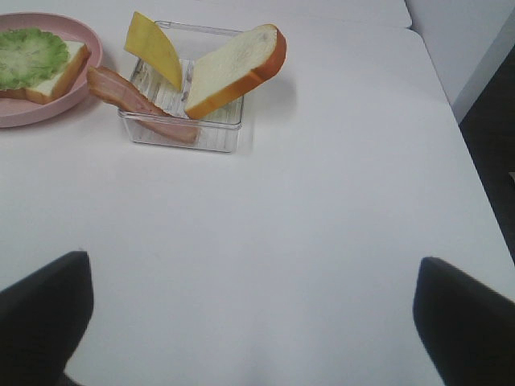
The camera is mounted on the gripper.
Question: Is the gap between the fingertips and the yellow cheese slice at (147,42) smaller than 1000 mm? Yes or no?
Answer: Yes.

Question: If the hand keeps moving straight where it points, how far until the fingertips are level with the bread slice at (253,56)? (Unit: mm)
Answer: 362

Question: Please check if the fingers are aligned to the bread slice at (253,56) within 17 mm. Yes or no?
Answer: No.

